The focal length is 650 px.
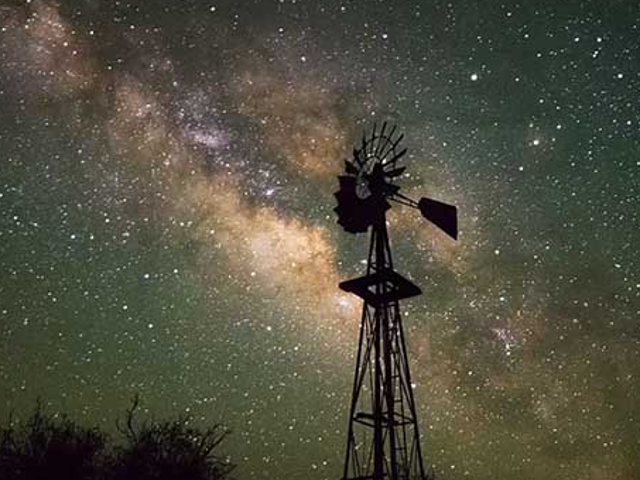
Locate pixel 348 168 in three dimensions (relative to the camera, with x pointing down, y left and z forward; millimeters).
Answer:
(-2146, -857, 19389)

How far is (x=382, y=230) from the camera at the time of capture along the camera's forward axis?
18.1 m

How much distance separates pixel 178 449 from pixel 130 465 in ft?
4.44

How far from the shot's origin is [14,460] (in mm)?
15860

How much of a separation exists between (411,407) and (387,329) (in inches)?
85.3

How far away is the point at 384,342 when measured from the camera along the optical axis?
1720 centimetres

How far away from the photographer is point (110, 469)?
659 inches

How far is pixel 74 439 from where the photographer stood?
1671cm

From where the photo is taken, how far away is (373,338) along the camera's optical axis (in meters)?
18.0

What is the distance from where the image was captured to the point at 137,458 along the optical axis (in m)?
17.1

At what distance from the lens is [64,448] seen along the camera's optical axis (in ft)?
53.7

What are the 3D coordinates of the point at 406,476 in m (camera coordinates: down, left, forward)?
(5.77, -2.11, 16.11)

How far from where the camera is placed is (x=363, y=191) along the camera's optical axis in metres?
19.2

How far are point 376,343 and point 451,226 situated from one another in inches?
160

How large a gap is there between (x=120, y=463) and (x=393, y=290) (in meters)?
8.49

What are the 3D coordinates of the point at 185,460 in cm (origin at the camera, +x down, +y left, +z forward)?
(591, 359, 1747)
